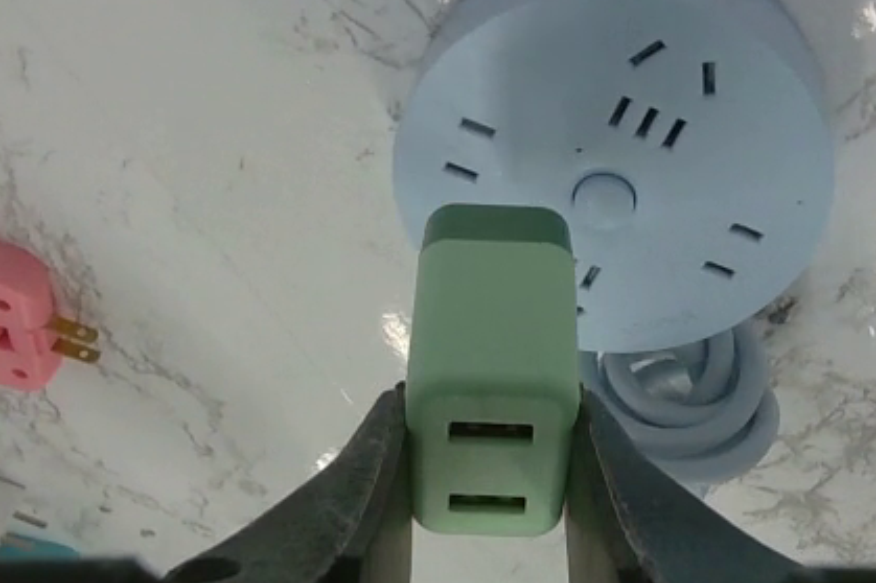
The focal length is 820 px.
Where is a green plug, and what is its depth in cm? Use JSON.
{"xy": [492, 285], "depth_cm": 13.3}
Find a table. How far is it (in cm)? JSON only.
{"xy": [153, 36], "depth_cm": 20.8}
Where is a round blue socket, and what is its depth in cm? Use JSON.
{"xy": [624, 151], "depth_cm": 17.8}
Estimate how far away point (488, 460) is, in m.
0.126
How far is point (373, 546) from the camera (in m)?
0.082
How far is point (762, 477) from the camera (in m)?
0.309
